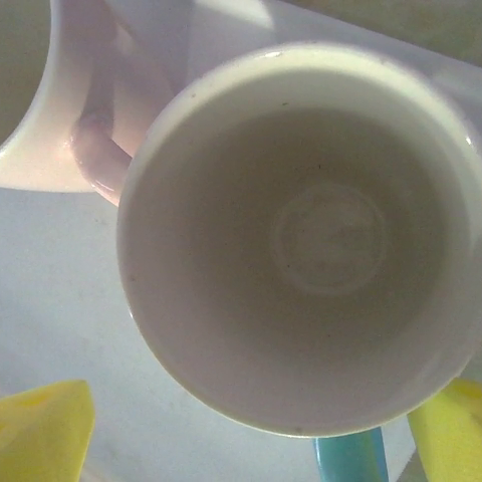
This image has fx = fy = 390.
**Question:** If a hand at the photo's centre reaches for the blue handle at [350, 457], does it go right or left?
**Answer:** Right

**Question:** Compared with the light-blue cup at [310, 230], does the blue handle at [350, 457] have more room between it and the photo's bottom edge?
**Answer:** No

